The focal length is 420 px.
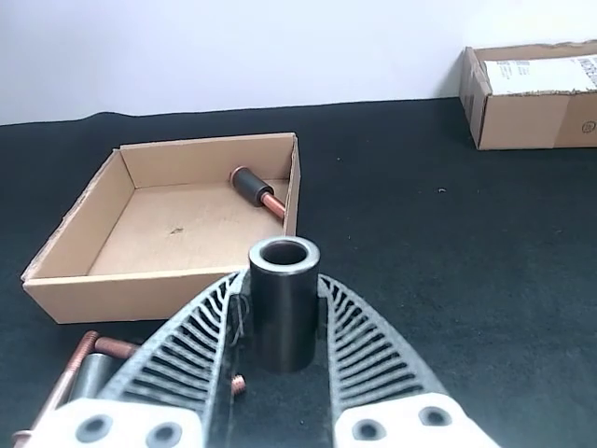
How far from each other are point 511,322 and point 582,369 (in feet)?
0.131

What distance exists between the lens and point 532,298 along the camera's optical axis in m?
0.255

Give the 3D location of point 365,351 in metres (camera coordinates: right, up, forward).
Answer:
(0.016, -0.030, 0.096)

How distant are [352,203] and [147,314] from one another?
0.584 ft

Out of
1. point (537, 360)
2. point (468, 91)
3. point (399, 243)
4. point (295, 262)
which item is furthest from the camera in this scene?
point (468, 91)

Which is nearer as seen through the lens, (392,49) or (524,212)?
(524,212)

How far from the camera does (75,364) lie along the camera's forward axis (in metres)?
0.239

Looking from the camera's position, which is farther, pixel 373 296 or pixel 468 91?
pixel 468 91

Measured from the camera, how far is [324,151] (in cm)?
42.0

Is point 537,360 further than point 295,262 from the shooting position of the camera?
Yes

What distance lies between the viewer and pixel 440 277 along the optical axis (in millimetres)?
276

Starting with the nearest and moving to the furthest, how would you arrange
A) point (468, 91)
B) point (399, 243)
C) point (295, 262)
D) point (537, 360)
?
1. point (295, 262)
2. point (537, 360)
3. point (399, 243)
4. point (468, 91)

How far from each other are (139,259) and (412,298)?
7.80 inches

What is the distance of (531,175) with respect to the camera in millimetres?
344

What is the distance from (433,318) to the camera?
9.97 inches

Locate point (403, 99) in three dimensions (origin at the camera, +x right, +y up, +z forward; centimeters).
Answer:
(12.2, 13.3, 47.5)

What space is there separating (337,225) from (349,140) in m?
0.131

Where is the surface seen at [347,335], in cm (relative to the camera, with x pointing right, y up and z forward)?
(1.3, -2.9, 10.3)

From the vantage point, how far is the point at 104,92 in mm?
499

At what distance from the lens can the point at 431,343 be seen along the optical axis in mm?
241

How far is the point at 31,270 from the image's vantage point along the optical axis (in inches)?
10.10

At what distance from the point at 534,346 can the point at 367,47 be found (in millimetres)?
330
